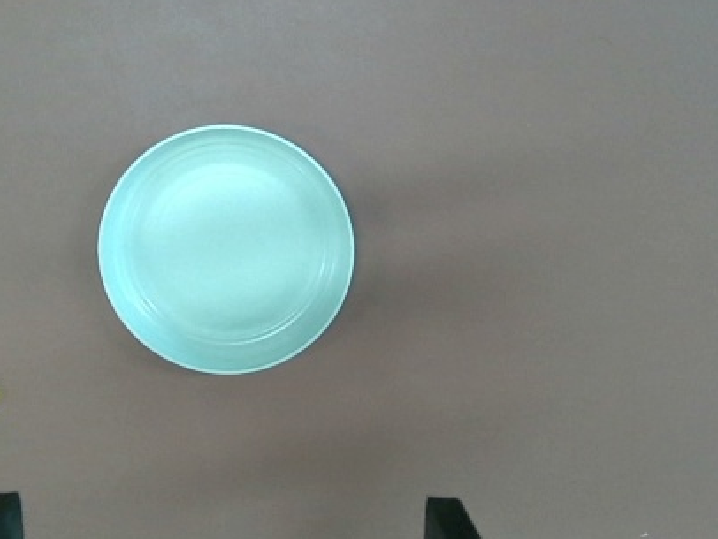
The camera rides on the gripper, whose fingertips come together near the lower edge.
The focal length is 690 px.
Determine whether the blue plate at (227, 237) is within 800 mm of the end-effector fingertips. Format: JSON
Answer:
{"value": true}
